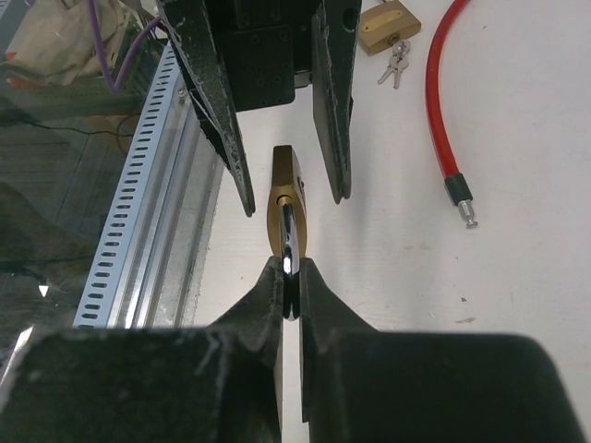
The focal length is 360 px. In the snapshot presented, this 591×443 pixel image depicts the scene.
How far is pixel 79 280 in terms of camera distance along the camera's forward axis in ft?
1.216

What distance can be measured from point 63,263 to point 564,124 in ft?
1.706

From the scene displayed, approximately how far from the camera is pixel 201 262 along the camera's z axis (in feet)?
1.151

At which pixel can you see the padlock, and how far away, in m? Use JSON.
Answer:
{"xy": [287, 197], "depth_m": 0.154}

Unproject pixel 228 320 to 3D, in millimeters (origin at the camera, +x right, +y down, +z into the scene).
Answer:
(-16, 22, 83)

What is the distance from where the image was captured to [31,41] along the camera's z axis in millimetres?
824

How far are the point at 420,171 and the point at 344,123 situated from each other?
196mm

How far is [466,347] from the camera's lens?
0.034 m

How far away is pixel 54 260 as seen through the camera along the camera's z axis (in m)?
0.386

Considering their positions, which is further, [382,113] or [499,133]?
[382,113]

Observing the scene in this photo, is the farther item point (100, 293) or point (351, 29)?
point (100, 293)

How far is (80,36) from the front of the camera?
0.805m

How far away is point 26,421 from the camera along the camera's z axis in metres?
0.030

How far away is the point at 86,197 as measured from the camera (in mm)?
413

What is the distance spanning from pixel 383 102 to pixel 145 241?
289 millimetres

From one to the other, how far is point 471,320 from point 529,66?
0.876 ft

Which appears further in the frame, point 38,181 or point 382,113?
point 38,181

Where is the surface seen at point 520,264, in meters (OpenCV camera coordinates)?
(0.182, 0.033, 0.291)

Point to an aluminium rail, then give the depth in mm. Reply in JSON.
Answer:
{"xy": [149, 185], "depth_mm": 400}
